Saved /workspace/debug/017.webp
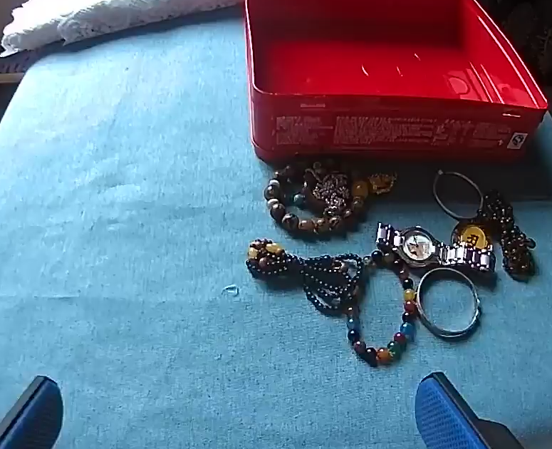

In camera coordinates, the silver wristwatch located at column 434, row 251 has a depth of 29.1cm.
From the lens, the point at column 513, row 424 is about 22.6cm away.
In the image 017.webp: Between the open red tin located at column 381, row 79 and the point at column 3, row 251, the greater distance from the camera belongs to the open red tin located at column 381, row 79.
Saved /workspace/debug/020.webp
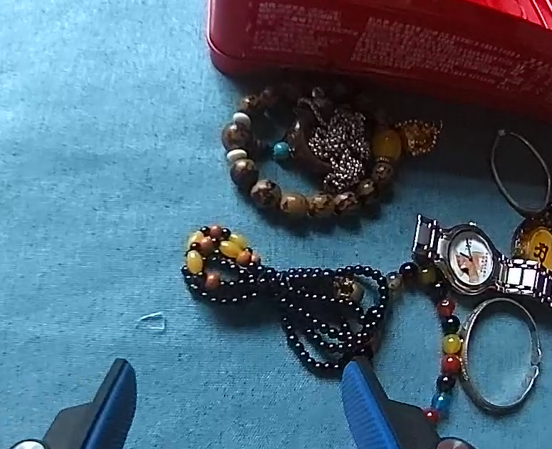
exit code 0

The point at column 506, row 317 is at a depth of 17.5cm.
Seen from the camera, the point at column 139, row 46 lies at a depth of 18.8cm.
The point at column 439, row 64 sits 18.0cm from the camera.
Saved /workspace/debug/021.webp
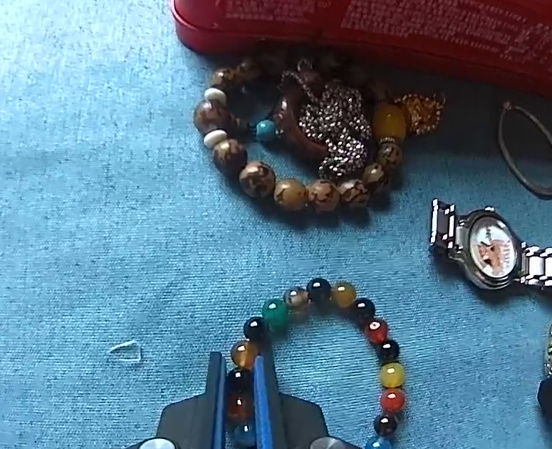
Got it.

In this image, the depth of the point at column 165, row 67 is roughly 15.3cm.
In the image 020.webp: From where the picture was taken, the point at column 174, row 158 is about 17.2cm away.
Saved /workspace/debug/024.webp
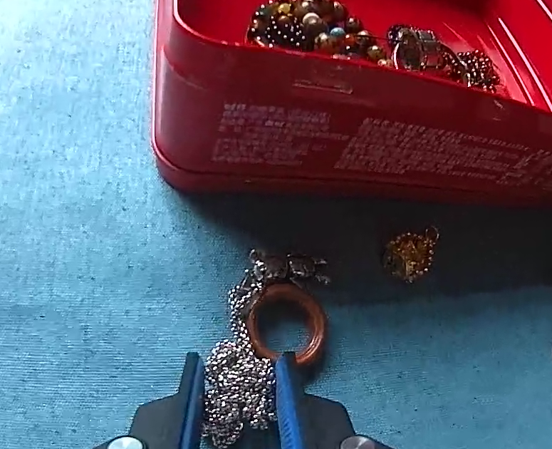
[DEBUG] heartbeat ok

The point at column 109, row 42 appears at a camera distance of 17.7cm.
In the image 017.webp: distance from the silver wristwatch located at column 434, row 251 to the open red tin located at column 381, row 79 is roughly 19.5cm
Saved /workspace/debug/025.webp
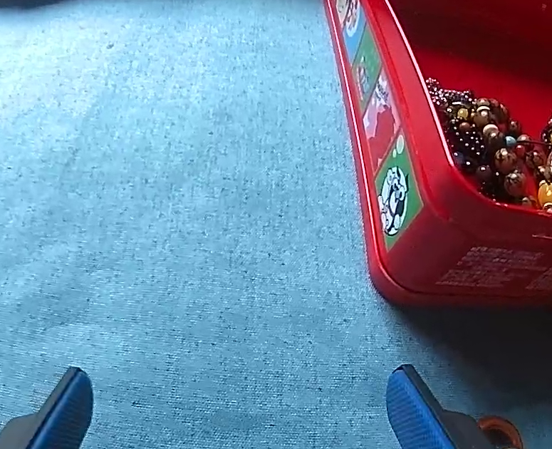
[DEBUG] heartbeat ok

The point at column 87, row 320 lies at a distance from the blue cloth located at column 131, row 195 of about 5.4cm.
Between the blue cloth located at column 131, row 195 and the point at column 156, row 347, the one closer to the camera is the point at column 156, row 347.
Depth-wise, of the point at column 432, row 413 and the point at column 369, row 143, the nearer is the point at column 432, row 413.
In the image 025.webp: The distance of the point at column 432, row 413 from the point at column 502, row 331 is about 9.2cm.
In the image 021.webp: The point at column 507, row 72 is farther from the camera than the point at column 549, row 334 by 3.1cm.
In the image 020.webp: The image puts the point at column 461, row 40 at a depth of 16.4cm.
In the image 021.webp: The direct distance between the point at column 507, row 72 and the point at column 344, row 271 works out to 13.3cm.
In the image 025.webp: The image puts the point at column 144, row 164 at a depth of 17.8cm.
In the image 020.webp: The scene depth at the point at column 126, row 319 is 14.8cm.
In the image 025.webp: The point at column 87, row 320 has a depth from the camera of 14.0cm.
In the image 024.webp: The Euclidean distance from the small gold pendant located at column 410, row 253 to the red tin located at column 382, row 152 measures 4.1cm.
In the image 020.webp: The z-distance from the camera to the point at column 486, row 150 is 20.4cm.
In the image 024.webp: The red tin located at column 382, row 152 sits 14.5cm from the camera.
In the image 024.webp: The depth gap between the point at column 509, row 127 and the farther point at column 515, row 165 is 2.5cm.
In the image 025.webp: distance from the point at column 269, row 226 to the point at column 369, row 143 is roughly 5.4cm
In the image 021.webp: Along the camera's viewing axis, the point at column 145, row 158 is 13.9cm out.
